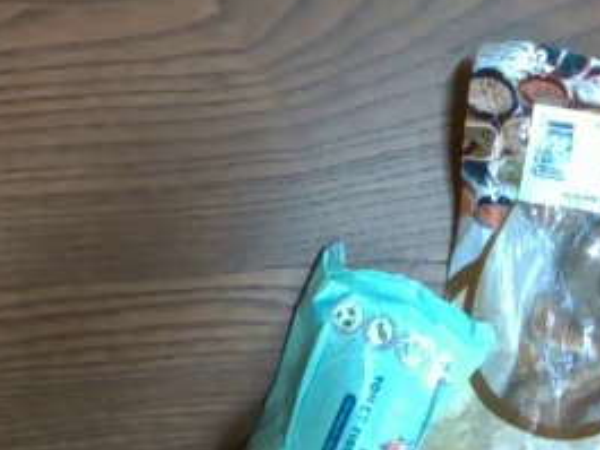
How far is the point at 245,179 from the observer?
321 mm

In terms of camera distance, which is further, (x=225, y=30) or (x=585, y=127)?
(x=225, y=30)

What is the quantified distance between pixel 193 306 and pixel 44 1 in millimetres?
149

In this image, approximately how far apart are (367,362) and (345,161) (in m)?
0.09

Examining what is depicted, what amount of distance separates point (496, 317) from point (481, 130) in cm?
7.9

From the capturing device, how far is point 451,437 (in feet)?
0.97

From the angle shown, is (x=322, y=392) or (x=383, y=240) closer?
(x=322, y=392)

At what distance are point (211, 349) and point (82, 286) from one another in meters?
0.06

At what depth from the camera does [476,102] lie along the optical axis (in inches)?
11.88

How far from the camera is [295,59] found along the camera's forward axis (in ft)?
1.06

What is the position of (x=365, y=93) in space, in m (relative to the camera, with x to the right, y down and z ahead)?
(0.029, -0.058, 0.325)

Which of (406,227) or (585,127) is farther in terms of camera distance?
(406,227)

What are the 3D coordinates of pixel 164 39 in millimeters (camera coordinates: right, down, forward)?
(-60, -81, 323)

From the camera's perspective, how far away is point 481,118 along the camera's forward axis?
302 mm

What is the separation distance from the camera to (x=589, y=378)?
0.967 ft

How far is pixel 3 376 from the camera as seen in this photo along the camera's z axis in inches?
12.34

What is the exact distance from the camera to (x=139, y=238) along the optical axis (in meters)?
0.32

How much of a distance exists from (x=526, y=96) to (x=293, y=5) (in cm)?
10.9

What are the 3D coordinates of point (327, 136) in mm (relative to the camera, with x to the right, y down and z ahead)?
(12, -39, 323)

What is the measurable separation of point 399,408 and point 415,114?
0.416ft

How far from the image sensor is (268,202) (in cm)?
32.1
